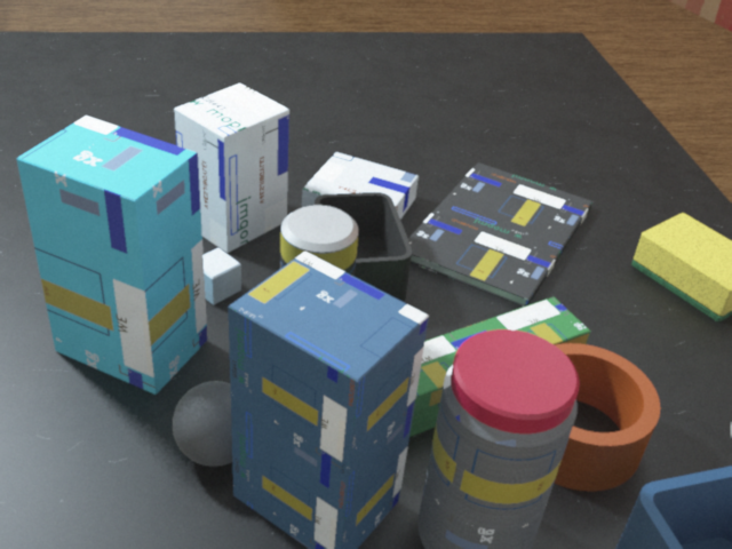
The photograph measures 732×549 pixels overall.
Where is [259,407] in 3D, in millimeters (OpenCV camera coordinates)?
(-62, 77, 503)

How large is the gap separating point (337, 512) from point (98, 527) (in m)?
0.16

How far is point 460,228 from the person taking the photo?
820mm

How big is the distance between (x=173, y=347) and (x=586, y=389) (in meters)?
0.31

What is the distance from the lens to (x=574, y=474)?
592 millimetres

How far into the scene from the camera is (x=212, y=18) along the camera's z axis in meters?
2.79

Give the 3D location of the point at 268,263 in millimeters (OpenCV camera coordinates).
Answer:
(-87, -10, 772)

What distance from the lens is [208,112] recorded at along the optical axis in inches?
28.87

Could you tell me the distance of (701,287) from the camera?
2.480ft

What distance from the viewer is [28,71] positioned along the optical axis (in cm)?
102.0

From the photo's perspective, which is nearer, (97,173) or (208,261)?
(97,173)

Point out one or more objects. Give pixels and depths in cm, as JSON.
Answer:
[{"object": "jar", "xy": [498, 442], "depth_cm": 45.6}, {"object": "box", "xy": [118, 248], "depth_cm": 56.5}]

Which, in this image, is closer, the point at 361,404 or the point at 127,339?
the point at 361,404

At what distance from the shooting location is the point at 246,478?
55.3 cm

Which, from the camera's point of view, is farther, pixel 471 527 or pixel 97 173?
pixel 97 173

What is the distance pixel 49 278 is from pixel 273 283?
0.706ft

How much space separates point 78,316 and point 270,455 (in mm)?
200

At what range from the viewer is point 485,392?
457 mm
